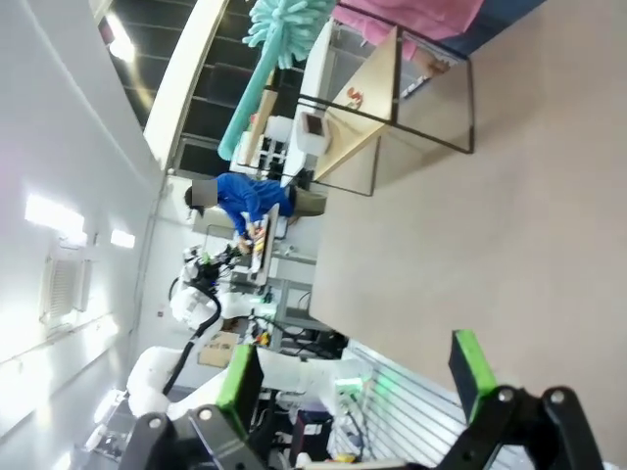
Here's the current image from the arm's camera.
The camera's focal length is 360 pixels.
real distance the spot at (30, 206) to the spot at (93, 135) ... 1.1 m
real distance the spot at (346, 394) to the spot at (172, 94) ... 5.6 m
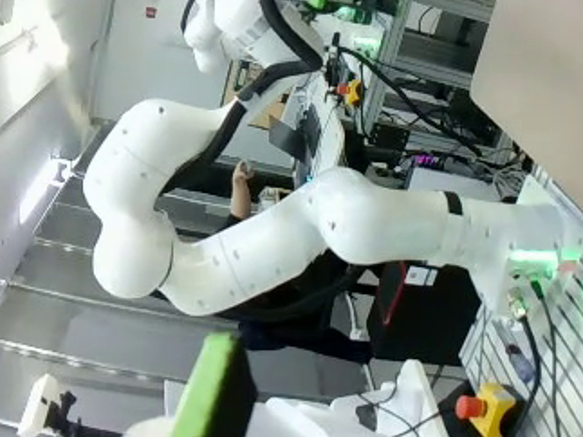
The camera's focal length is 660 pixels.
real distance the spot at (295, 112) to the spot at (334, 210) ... 2.5 m
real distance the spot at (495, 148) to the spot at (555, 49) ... 1.6 m
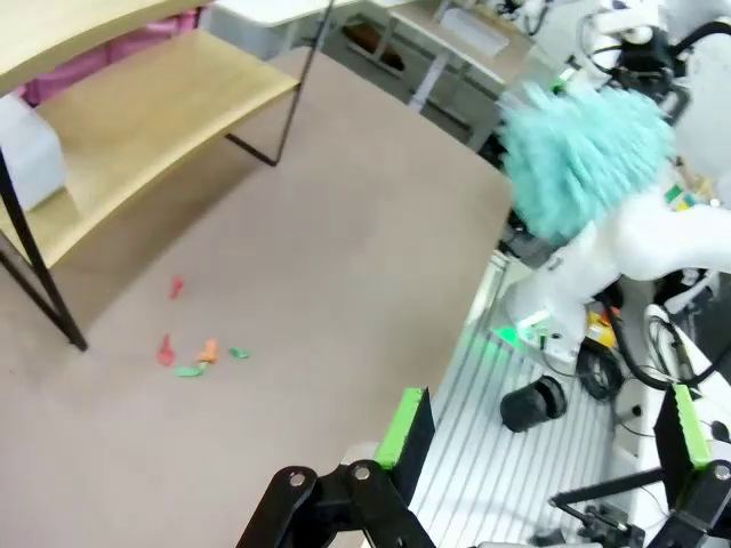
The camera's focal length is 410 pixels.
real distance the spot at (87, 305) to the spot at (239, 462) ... 0.3 m
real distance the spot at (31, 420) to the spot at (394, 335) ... 0.5 m
